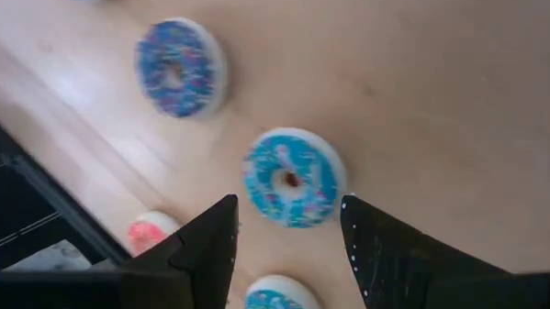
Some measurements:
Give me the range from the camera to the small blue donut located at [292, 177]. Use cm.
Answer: 13.2cm.
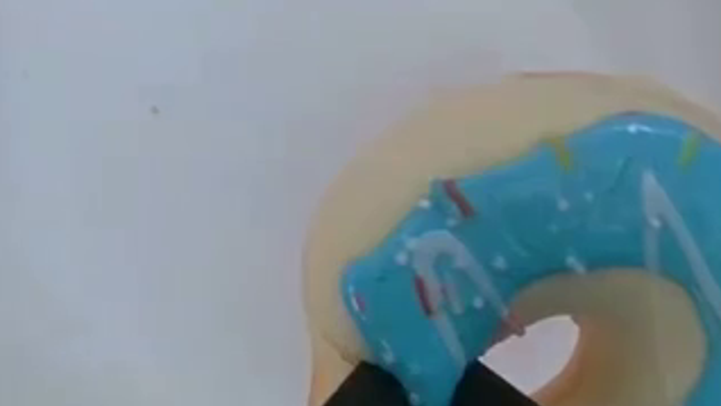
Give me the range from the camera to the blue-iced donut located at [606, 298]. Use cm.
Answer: 9.6cm.
